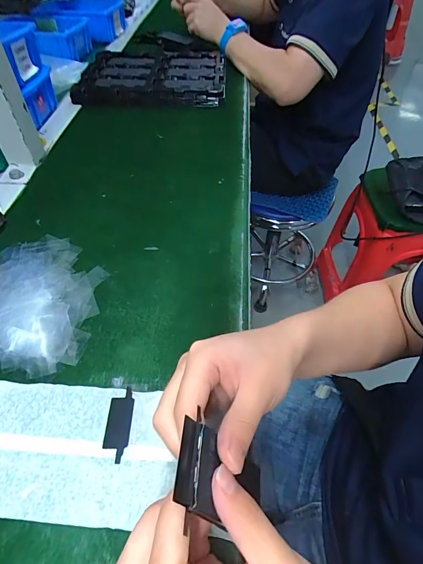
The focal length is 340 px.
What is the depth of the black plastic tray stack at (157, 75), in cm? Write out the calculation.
Edge pixels: (73, 85), (225, 85)
Actual size: about 29.1 cm
Size in the image = 225 - 73 = 152 px
Depth = focal length * actual size / size in the image = 340 * 29.1 / 152 = 65.1 cm
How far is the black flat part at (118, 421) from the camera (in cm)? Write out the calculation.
Edge pixels: (130, 387), (115, 463)
Actual size: about 5.9 cm
Size in the image = sqrt((130 - 115)^2 + (463 - 387)^2) = 77 px
Depth = focal length * actual size / size in the image = 340 * 5.9 / 77 = 26.1 cm
